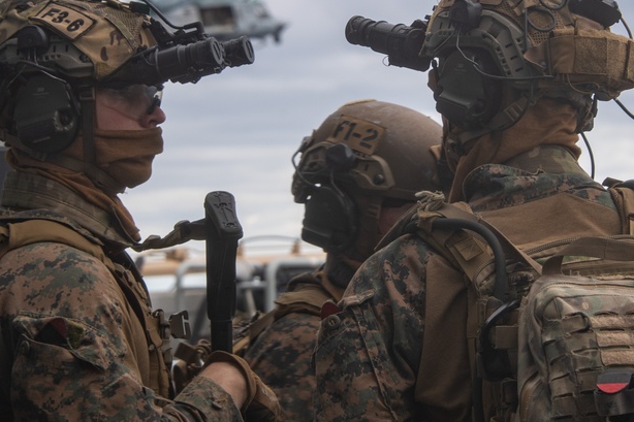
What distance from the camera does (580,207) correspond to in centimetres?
310

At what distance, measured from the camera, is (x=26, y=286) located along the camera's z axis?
299 centimetres

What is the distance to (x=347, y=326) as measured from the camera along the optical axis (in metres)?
3.04

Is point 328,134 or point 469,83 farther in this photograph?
point 328,134

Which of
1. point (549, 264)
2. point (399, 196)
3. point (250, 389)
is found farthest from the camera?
point (399, 196)

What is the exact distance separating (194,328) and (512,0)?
22.3ft

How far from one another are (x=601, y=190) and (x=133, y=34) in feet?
5.24

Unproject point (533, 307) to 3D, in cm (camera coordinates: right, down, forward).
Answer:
(51, 23, 261)

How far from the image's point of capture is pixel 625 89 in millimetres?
3477

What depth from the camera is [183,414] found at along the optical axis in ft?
10.0

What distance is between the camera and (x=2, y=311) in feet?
9.75

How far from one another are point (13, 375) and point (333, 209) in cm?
204

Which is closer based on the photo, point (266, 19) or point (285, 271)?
point (285, 271)

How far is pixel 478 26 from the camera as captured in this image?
340 cm

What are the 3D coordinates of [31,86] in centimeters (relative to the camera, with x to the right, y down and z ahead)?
(-90, -40, 354)

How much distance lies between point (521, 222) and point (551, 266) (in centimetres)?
37

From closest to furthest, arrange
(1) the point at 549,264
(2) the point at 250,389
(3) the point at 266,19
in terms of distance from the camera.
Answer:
(1) the point at 549,264 → (2) the point at 250,389 → (3) the point at 266,19

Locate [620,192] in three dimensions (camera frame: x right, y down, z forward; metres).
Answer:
(0.87, -0.05, 3.14)

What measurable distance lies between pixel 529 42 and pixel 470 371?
104 cm

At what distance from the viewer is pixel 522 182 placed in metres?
3.21

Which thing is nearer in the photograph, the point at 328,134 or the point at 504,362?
the point at 504,362

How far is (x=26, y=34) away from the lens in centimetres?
351

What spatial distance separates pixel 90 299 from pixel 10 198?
689mm
